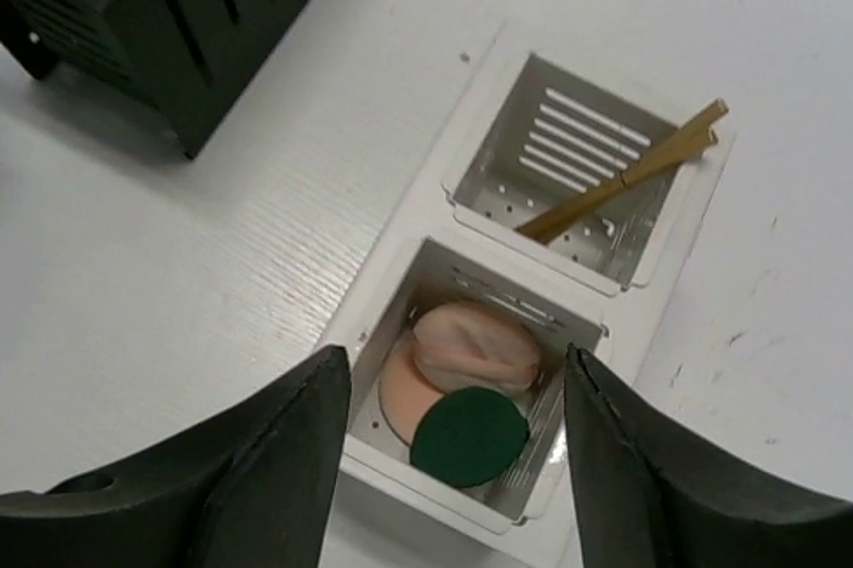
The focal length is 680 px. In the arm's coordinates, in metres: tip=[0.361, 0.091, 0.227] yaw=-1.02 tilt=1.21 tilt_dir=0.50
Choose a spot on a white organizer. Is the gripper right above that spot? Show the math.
White organizer: pixel (547, 121)
Going straight down, the gripper lands at: (426, 436)
Error right in the picture ≈ 0.049 m
Error up in the picture ≈ 0.139 m
Picture right, in the arm's axes = (cos(yaw), sin(yaw)) = (cos(-1.02), sin(-1.02)) = (0.523, -0.852)
Picture up, in the arm's axes = (-sin(yaw), cos(yaw)) = (0.852, 0.523)
Move = error right × picture right + error up × picture up = 0.049 × (0.523, -0.852) + 0.139 × (0.852, 0.523) = (0.144, 0.031) m
Goal = tip + move = (0.361, 0.091) + (0.144, 0.031) = (0.505, 0.122) m
Length of the move = √(0.144² + 0.031²) = 0.147 m
Lined up (within 0.02 m)? 0.147 ≥ 0.02, so no
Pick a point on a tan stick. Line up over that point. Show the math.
Tan stick: pixel (695, 136)
Going straight down, the gripper lands at: (426, 436)
Error right in the picture ≈ 0.098 m
Error up in the picture ≈ 0.108 m
Picture right, in the arm's axes = (cos(yaw), sin(yaw)) = (cos(-1.02), sin(-1.02)) = (0.523, -0.852)
Picture up, in the arm's axes = (-sin(yaw), cos(yaw)) = (0.852, 0.523)
Move = error right × picture right + error up × picture up = 0.098 × (0.523, -0.852) + 0.108 × (0.852, 0.523) = (0.143, -0.027) m
Goal = tip + move = (0.361, 0.091) + (0.143, -0.027) = (0.504, 0.064) m
Length of the move = √(0.143² + (-0.027)²) = 0.146 m
Lined up already (within 0.02 m)? 0.146 ≥ 0.02, so no
